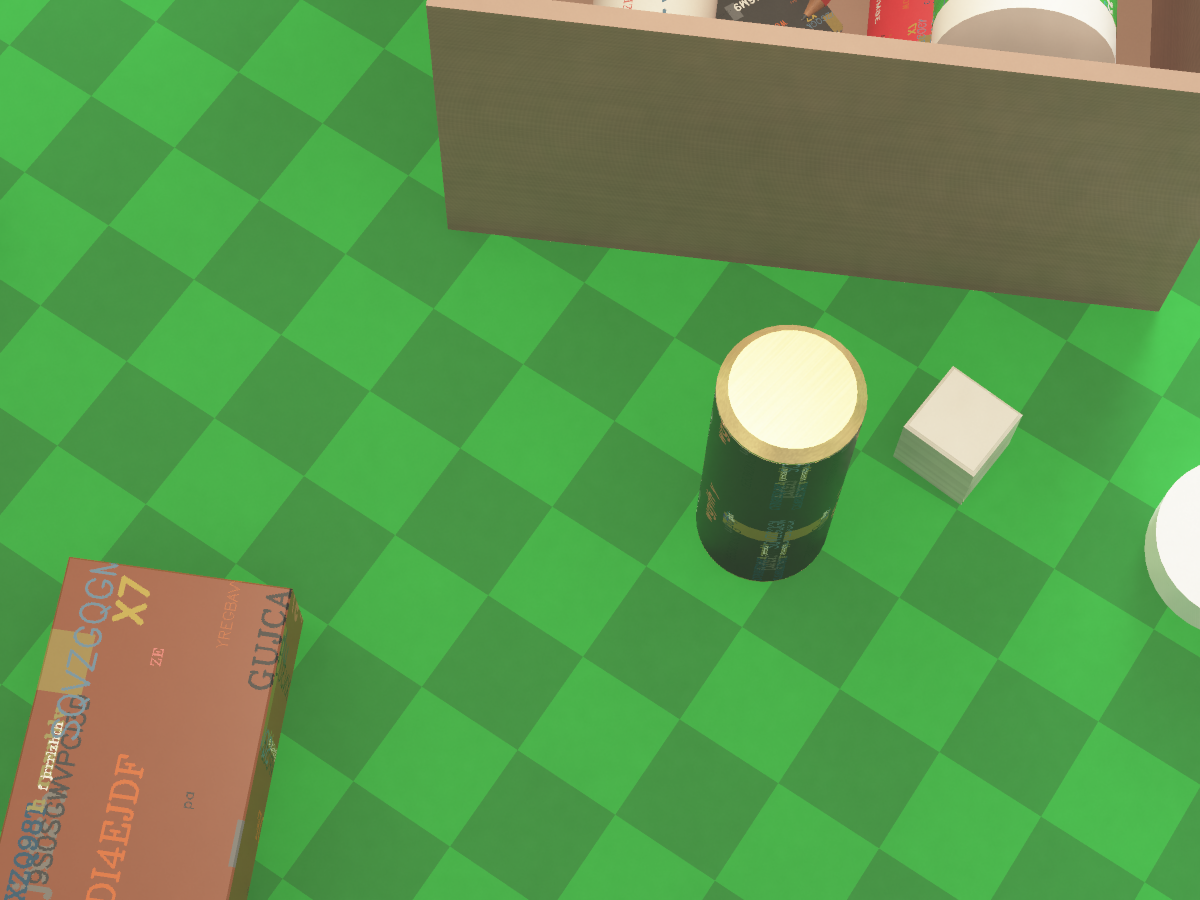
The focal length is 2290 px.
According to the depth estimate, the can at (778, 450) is 31.1 inches from the camera.
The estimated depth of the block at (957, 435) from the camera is 35.4 inches.
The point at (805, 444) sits 31.1 inches from the camera.
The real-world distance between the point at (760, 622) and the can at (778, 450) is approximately 5.3 inches.
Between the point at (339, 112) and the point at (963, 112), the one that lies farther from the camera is the point at (339, 112).
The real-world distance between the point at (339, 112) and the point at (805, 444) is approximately 12.1 inches.
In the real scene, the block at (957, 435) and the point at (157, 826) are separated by 13.4 inches, point to point.
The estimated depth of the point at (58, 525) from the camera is 36.1 inches.
